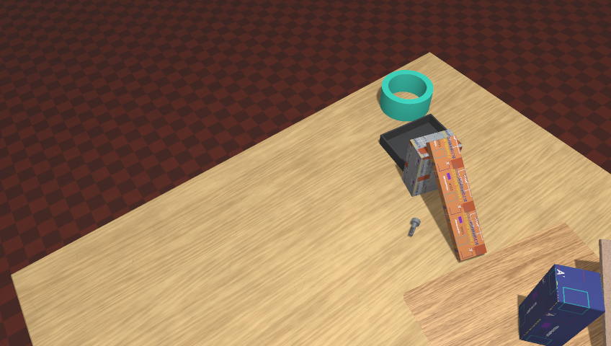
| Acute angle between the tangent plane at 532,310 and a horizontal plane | 90° |
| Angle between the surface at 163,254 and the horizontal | 0° |
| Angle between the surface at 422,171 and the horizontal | 90° |
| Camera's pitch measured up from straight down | 38° |
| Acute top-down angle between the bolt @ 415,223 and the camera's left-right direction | 64° |
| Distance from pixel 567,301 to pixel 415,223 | 0.26 m |
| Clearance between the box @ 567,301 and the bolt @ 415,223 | 0.18 m |
